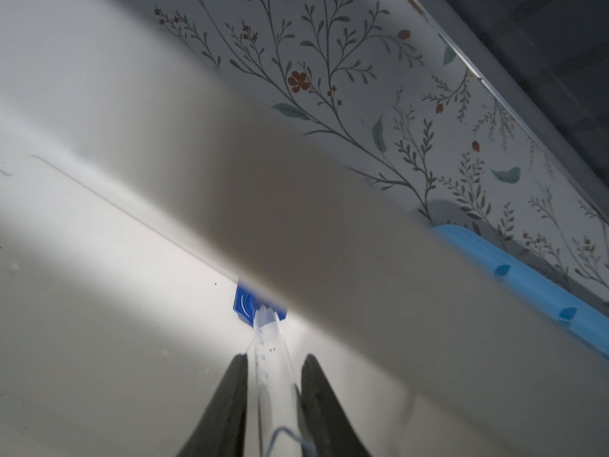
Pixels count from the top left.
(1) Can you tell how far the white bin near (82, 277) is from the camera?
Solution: It's 160 mm away.
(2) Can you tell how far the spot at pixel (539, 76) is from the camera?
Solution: It's 248 mm away.
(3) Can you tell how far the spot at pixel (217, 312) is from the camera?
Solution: It's 183 mm away.
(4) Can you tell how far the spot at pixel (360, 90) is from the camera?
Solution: It's 204 mm away.
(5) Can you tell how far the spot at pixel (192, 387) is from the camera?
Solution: It's 182 mm away.
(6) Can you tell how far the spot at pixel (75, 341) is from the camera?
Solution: It's 161 mm away.
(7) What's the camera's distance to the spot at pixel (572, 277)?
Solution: Roughly 259 mm from the viewpoint.
